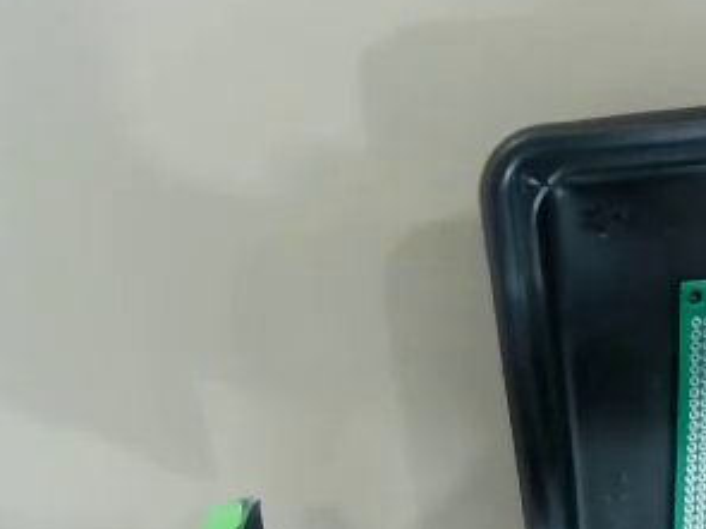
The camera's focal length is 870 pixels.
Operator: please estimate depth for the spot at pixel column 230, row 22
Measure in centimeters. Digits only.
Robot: 15.2
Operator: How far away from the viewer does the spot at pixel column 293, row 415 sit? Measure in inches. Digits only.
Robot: 6.8
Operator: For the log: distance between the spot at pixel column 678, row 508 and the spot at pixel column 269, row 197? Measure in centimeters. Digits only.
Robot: 10.6
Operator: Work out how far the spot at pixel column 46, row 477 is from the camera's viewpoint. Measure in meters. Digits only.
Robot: 0.184
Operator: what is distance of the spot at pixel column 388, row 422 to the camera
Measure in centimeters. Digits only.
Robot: 17.1
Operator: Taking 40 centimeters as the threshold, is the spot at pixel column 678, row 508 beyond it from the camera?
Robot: No
